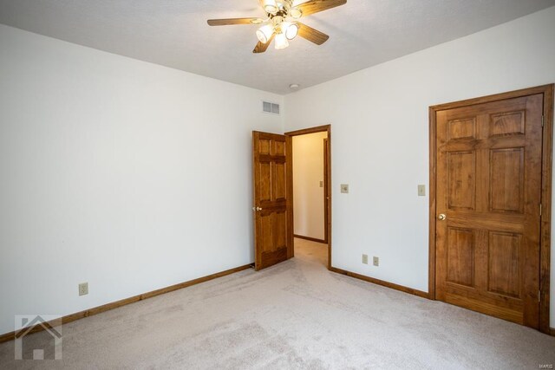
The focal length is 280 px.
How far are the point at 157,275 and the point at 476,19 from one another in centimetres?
409

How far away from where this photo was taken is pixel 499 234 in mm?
2609

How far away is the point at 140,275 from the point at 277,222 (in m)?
2.01

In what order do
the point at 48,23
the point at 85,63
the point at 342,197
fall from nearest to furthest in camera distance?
the point at 48,23 → the point at 85,63 → the point at 342,197

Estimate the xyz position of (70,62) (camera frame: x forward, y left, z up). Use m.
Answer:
(2.72, 2.00, 1.18)

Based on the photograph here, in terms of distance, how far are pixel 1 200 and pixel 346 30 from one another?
3349mm

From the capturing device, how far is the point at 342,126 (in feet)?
12.4

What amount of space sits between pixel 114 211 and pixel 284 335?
2.14 meters

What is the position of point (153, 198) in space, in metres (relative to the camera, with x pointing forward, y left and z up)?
(3.27, 1.44, -0.16)

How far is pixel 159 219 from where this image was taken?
10.9ft

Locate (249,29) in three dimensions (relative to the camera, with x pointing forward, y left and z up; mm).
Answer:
(2502, 251, 1380)

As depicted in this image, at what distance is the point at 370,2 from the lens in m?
2.14

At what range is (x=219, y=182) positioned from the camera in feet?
12.8

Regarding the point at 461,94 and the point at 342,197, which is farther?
the point at 342,197

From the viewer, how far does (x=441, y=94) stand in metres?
2.91

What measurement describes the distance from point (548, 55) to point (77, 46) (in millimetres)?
4217

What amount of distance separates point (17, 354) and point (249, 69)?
3.45 metres

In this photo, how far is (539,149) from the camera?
7.76 ft

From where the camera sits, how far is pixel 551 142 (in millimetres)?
2303

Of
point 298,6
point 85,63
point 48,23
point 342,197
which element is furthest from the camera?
point 342,197

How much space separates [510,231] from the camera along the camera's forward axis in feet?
8.34

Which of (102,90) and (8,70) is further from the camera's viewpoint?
(102,90)
